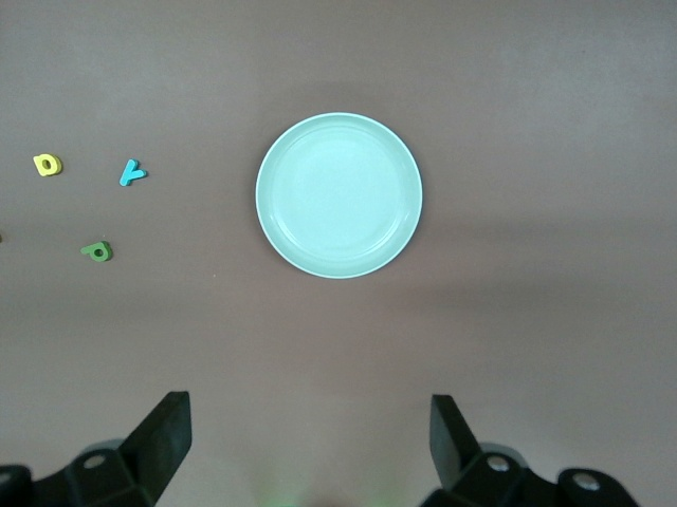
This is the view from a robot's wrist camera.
<question>Tell me how wide the blue plate at 340,194 is. Give it in inches. Roughly is fine. Digits only.</question>
<answer>8</answer>
<question>please estimate depth for the blue plate at 340,194
Give it in inches. Roughly is fine. Digits only.</question>
<answer>20</answer>
